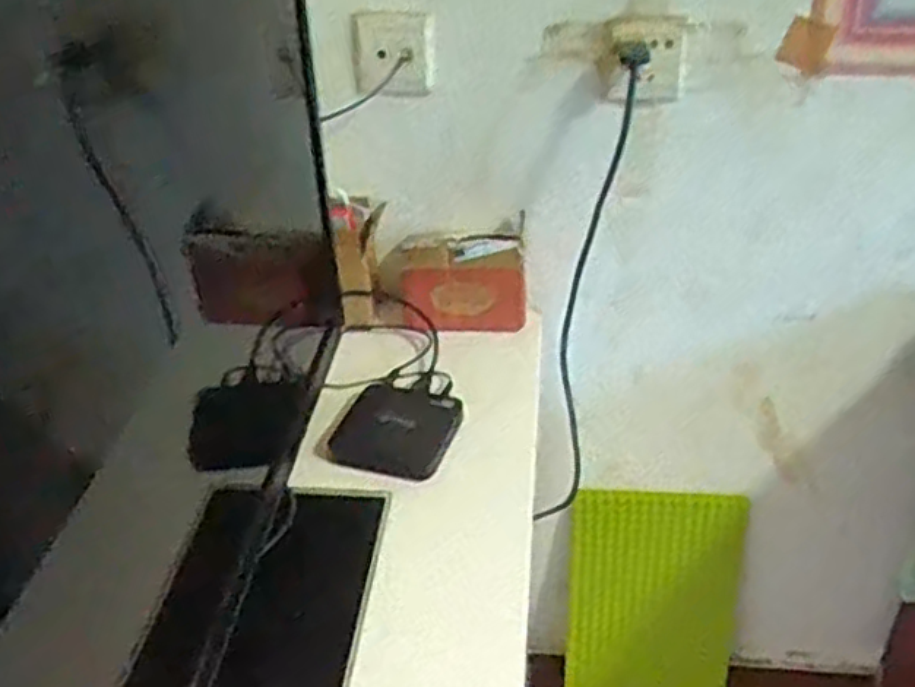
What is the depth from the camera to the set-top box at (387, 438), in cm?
85.6
